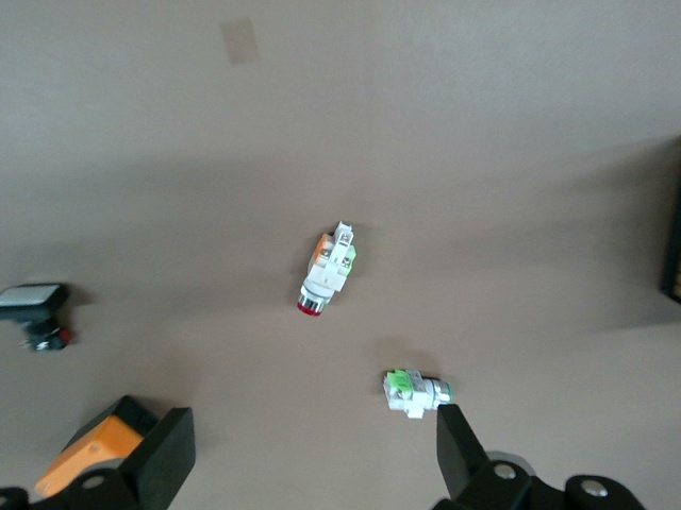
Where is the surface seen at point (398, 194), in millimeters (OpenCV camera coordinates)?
(47, -55, 352)

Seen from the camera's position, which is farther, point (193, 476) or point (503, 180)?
point (193, 476)

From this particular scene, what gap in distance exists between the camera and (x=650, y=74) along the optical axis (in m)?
0.33

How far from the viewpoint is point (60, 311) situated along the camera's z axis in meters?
0.37

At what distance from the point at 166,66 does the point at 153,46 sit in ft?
0.05

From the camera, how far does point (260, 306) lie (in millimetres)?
382

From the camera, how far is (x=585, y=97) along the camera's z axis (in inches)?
13.12

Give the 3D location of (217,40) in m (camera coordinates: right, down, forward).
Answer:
(-0.093, -0.162, 0.302)

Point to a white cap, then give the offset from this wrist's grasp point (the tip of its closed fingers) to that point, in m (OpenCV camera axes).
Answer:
(33, 303), offset (-0.244, -0.026, 0.170)

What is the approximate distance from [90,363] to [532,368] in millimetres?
441

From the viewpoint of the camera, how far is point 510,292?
0.39 metres

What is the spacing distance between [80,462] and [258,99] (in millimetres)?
341

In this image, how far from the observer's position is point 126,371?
1.305 ft

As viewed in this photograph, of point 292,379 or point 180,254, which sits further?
point 292,379

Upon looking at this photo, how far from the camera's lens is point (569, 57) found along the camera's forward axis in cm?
32.2

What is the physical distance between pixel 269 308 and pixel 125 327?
0.445 ft

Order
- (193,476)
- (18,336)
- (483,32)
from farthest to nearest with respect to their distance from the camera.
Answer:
1. (193,476)
2. (18,336)
3. (483,32)

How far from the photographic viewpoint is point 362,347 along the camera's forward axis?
405 mm
